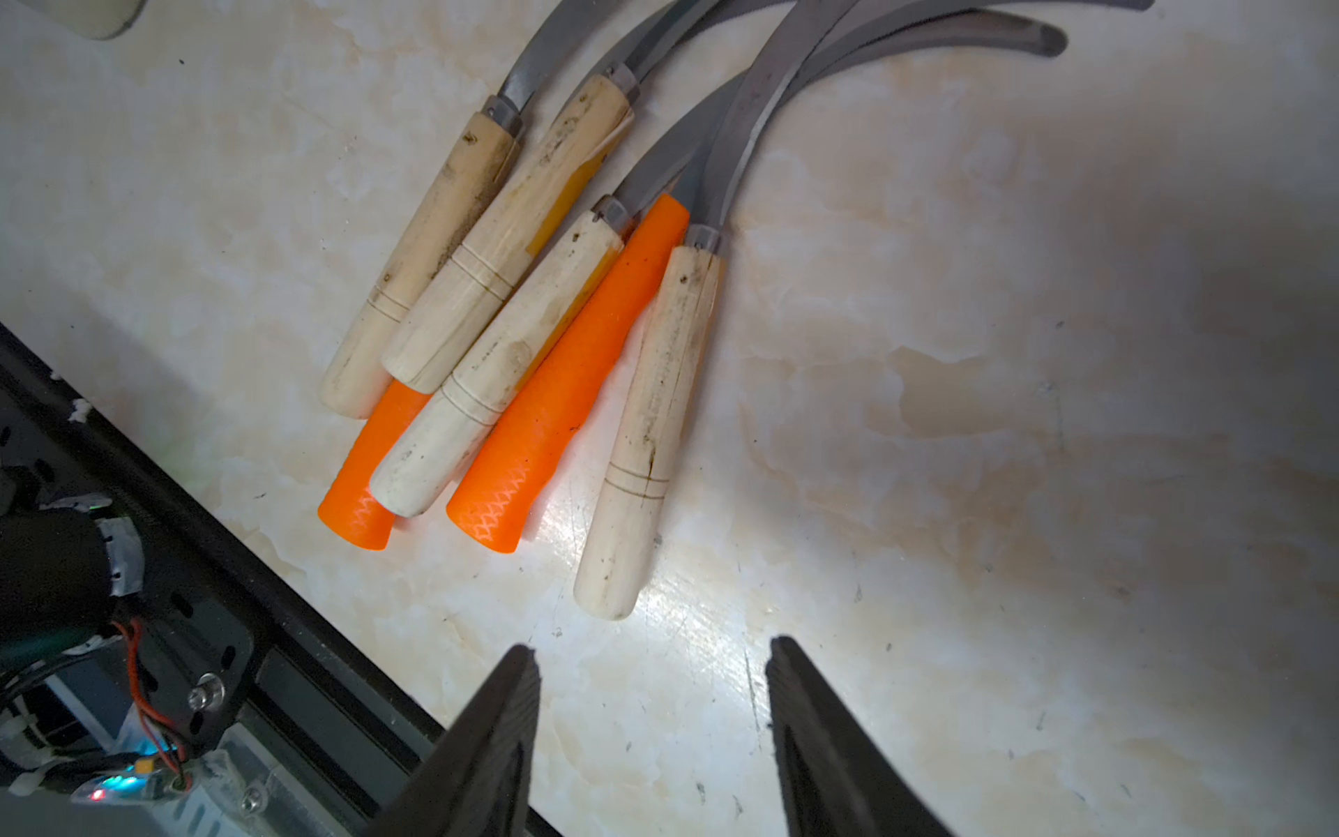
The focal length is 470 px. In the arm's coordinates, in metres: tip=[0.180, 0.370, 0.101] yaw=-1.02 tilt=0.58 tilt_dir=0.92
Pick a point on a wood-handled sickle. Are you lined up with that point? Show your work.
Wood-handled sickle: at (676, 333)
Where the gripper would land: (711, 565)
Offset right in the picture ≈ -0.010 m
Offset up in the picture ≈ 0.080 m
Picture right, in the arm's axes = (cos(yaw), sin(yaw)) = (cos(-1.02), sin(-1.02)) = (0.523, -0.852)
Picture up, in the arm's axes = (-sin(yaw), cos(yaw)) = (0.852, 0.523)
Move = offset right · picture right + offset up · picture up = -0.010 · (0.523, -0.852) + 0.080 · (0.852, 0.523) = (0.063, 0.050) m
Goal = tip + move = (0.180, 0.370) + (0.063, 0.050) = (0.243, 0.420) m
Distance to move = √(0.063² + 0.050²) = 0.080 m
Lined up (within 0.02 m)? 0.080 ≥ 0.02, so no
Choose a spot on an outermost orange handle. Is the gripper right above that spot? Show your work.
Outermost orange handle: at (518, 457)
Where the gripper would land: (711, 565)
Offset right in the picture ≈ -0.072 m
Offset up in the picture ≈ 0.038 m
Picture right, in the arm's axes = (cos(yaw), sin(yaw)) = (cos(-1.02), sin(-1.02)) = (0.523, -0.852)
Picture up, in the arm's axes = (-sin(yaw), cos(yaw)) = (0.852, 0.523)
Move = offset right · picture right + offset up · picture up = -0.072 · (0.523, -0.852) + 0.038 · (0.852, 0.523) = (-0.005, 0.081) m
Goal = tip + move = (0.180, 0.370) + (-0.005, 0.081) = (0.175, 0.451) m
Distance to move = √((-0.005)² + 0.081²) = 0.081 m
Lined up (within 0.02 m)? 0.081 ≥ 0.02, so no
